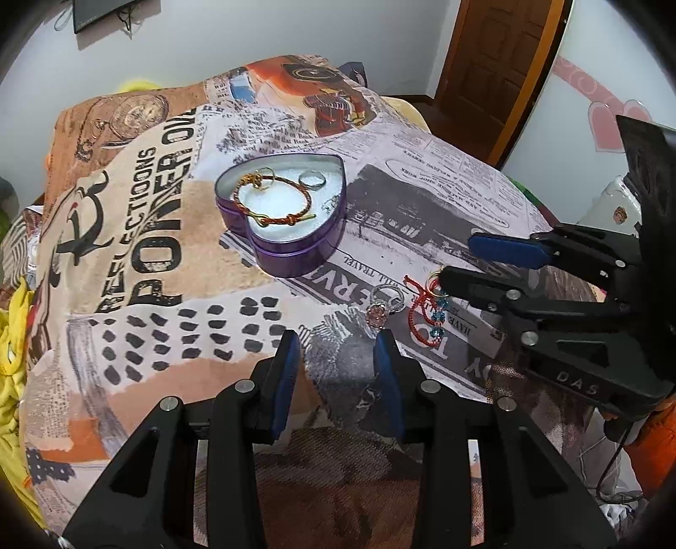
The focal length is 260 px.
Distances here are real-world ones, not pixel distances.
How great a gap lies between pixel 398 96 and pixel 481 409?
85.72 inches

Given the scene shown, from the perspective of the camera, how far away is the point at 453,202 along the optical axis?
21.2 centimetres

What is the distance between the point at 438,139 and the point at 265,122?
0.736ft

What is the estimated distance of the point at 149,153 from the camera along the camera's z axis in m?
0.211

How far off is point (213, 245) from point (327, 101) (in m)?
0.346

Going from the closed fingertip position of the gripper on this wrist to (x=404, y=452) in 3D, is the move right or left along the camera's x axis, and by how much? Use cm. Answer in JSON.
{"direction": "right", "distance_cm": 3.3}

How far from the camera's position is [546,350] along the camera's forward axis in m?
0.071

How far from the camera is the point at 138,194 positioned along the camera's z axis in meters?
0.189

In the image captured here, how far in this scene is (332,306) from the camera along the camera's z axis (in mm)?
156

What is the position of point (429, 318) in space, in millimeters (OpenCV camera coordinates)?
(56, 29, 152)

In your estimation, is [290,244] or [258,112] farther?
[258,112]

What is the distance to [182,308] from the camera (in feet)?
0.463

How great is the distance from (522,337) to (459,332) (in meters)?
0.066

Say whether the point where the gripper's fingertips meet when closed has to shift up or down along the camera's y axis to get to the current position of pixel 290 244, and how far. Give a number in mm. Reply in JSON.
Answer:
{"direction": "up", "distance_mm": 51}

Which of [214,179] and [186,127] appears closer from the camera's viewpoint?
[214,179]

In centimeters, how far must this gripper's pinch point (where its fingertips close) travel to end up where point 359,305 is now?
3.2

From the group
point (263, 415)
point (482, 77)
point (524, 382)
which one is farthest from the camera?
point (482, 77)

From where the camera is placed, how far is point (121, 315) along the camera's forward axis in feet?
0.380

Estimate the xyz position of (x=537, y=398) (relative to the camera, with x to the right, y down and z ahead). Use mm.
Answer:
(128, 82, 116)

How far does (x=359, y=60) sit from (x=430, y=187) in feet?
5.387

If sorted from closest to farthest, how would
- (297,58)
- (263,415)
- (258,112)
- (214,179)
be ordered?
1. (263,415)
2. (214,179)
3. (258,112)
4. (297,58)

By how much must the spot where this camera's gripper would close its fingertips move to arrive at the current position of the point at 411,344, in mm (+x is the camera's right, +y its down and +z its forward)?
(42, 7, 11)

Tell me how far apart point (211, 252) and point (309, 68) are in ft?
2.007

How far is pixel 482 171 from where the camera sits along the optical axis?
26.1 cm

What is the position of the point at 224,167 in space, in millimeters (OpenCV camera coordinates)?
(-102, -93, 201)

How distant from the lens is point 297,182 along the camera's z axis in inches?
7.52
